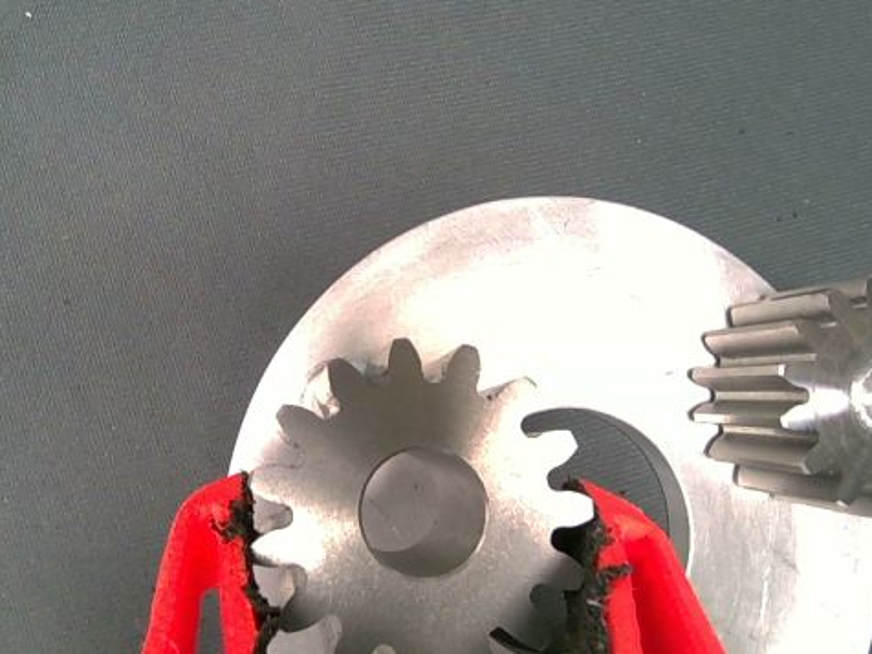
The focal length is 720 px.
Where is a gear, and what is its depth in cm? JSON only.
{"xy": [429, 598], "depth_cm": 8.3}
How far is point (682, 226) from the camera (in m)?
0.143
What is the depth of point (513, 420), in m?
0.088
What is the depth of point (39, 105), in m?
0.140
